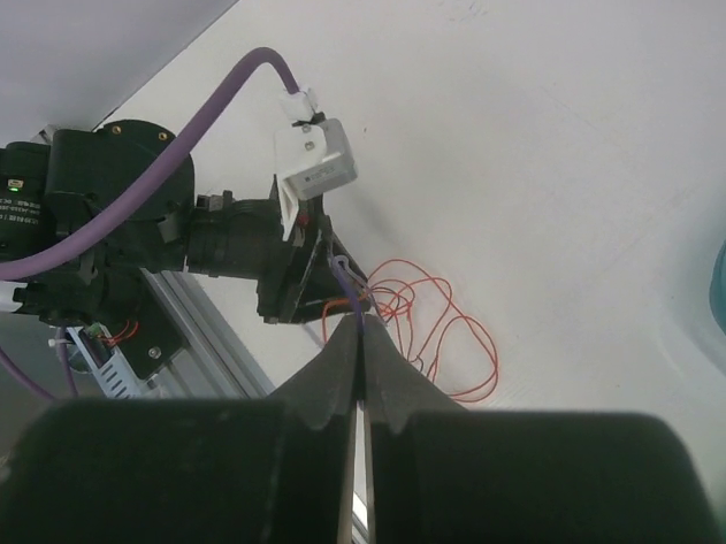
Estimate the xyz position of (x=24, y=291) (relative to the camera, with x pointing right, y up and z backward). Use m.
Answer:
(-0.294, -0.017, -0.386)

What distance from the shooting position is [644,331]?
0.426 metres

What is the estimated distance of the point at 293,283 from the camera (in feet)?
1.053

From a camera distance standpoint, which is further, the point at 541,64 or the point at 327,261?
the point at 541,64

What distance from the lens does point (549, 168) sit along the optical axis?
0.484 meters

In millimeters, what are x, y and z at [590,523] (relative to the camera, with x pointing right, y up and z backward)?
(15, -16, -29)

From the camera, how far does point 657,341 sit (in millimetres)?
422

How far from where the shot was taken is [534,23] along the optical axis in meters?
0.532

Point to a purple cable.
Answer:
[351, 296]

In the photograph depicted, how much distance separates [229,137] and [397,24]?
25.8cm

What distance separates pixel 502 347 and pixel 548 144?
0.229m

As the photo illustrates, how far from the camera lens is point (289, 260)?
0.308 m

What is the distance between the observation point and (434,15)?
0.563 metres

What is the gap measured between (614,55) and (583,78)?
4.3cm

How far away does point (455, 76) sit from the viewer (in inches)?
21.06

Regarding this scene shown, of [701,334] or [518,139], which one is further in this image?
[518,139]

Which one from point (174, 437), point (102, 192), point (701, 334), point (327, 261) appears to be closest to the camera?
point (174, 437)

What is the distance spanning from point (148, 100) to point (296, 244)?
0.468 m
